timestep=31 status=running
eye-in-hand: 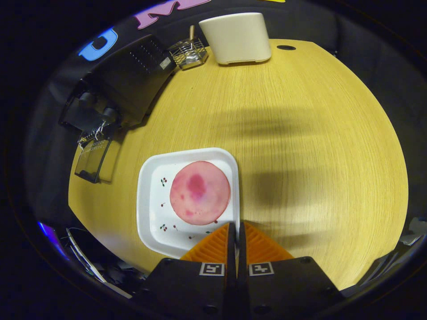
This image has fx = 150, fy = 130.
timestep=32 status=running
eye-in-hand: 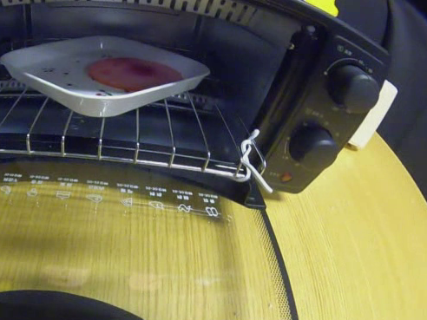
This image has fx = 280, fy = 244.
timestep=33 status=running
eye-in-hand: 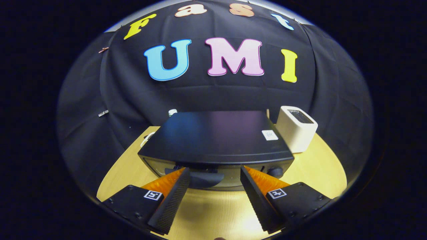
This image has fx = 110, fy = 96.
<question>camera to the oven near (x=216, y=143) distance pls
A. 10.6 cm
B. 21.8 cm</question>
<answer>B.</answer>
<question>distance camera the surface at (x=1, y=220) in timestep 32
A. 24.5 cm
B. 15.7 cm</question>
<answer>B.</answer>
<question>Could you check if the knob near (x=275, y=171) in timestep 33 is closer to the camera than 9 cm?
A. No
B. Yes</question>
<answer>A.</answer>
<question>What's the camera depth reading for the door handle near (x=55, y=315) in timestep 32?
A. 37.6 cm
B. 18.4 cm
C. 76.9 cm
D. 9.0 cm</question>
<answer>D.</answer>
